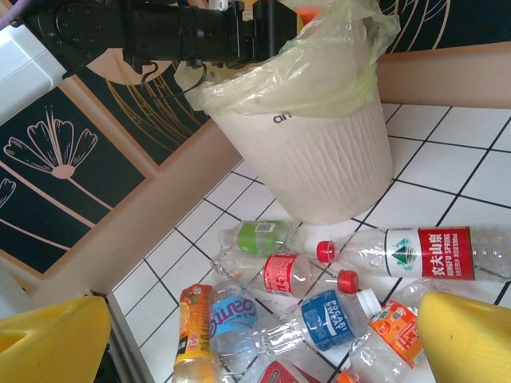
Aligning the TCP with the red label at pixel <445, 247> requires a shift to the right.
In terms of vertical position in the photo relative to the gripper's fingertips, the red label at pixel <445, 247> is further up.
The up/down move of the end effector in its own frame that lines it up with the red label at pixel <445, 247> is 5in down.
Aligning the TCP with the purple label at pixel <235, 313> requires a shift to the left.
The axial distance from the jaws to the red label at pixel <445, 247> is 9in.
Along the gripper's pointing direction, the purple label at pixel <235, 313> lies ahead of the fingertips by 10in.
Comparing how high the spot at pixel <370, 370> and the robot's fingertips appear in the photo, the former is lower.
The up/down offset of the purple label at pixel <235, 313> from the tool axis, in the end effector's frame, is 10in down.
